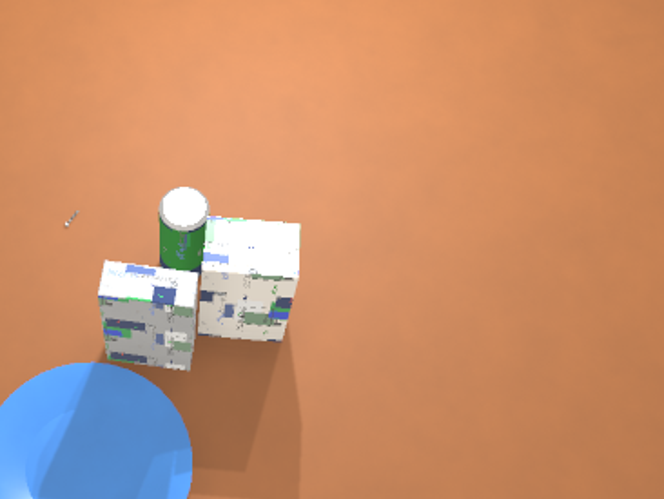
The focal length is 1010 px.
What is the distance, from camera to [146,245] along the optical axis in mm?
1168

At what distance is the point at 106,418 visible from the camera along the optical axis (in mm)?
1064

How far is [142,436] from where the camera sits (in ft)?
3.478

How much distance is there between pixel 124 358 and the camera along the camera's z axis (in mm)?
1089

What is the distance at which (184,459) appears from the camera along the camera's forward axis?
104.5cm

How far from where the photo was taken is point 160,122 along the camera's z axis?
4.094 feet

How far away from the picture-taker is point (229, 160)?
4.057ft

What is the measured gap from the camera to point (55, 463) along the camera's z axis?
1034 millimetres
